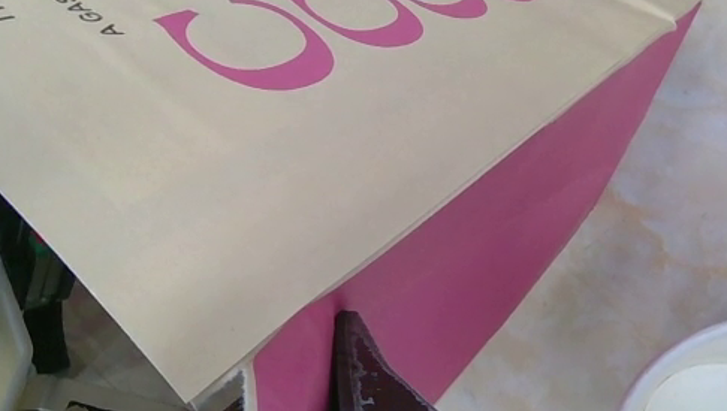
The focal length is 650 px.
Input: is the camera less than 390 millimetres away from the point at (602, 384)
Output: yes
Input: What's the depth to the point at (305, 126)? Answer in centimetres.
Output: 13.2 centimetres
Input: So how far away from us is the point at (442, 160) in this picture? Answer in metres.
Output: 0.139 metres
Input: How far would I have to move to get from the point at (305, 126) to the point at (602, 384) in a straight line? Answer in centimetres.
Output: 24.2 centimetres
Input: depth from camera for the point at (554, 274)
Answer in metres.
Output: 0.326 metres
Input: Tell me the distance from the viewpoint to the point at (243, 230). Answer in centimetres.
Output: 10.8 centimetres
